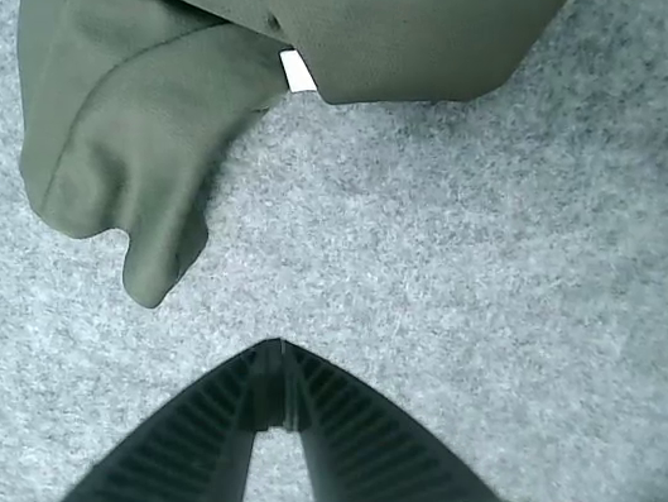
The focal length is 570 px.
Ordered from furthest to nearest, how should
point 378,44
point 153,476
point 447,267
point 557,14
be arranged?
point 447,267, point 557,14, point 378,44, point 153,476

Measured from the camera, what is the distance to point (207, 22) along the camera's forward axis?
0.17 meters

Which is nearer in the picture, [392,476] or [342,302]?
[392,476]

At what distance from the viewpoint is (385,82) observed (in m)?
0.17

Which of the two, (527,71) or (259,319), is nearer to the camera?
(527,71)

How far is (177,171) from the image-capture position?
168 mm

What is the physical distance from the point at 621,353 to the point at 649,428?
0.04 metres

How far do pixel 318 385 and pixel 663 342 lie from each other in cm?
16.4

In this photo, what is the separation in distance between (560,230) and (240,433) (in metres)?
0.15

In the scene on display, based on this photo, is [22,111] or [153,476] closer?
[153,476]

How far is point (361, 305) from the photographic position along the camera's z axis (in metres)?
0.22

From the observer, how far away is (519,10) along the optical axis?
0.17 m

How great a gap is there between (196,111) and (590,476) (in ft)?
0.68

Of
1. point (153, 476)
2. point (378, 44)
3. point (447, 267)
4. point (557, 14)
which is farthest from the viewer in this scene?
point (447, 267)

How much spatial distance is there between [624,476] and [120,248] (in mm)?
219

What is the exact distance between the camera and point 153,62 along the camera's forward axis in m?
0.16

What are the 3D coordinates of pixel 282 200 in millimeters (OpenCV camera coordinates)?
(-19, -19, 209)

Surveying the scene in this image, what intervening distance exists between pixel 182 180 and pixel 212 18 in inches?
1.89

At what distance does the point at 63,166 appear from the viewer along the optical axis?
183 millimetres

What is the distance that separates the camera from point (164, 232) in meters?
0.18

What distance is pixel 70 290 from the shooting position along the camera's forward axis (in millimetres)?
221

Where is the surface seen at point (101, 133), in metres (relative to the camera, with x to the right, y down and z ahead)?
(-0.070, -0.036, 0.172)

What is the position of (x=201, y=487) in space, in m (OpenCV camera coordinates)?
(-0.020, 0.036, 0.086)
